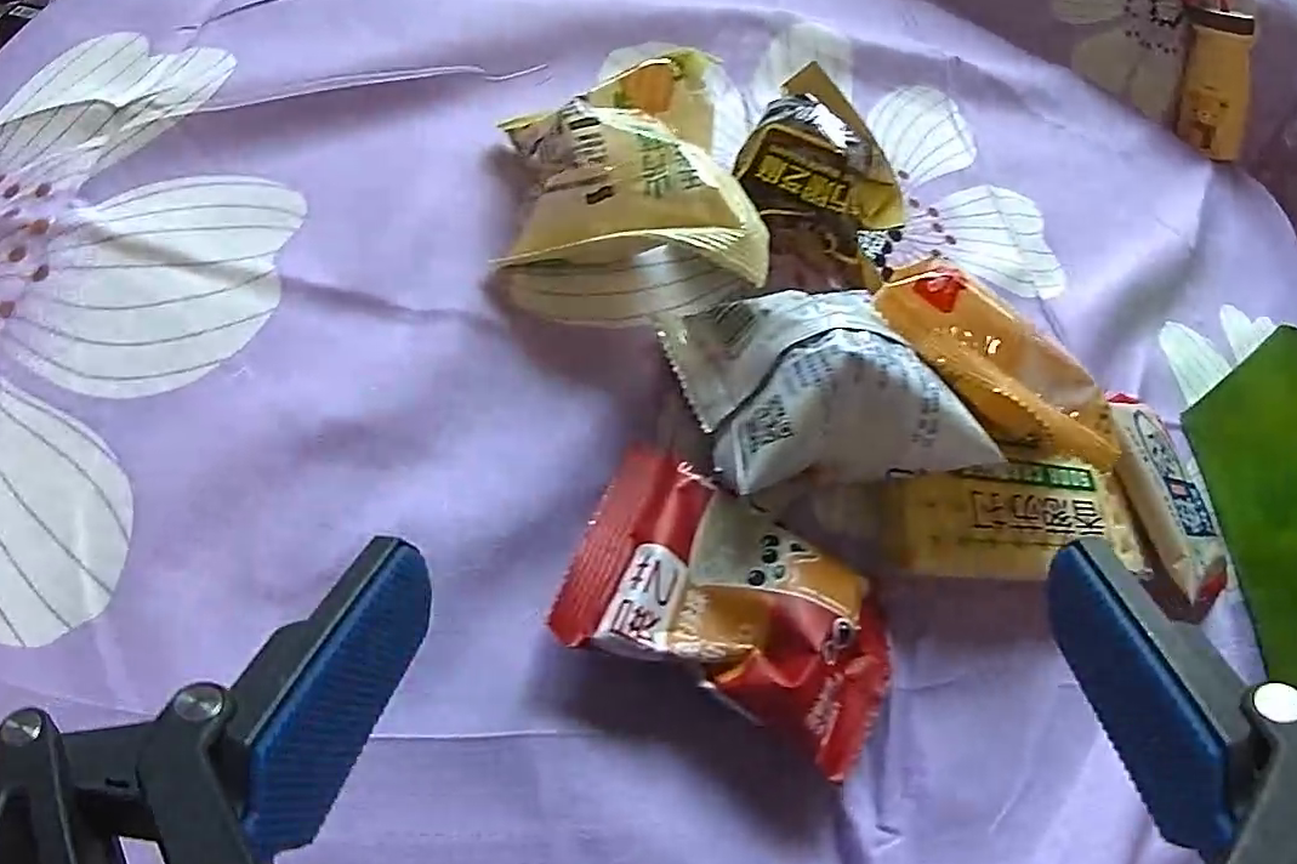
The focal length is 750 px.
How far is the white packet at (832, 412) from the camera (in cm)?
19.4
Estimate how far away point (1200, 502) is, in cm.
25.8
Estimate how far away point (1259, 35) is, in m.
0.549
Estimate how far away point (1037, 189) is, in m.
0.373
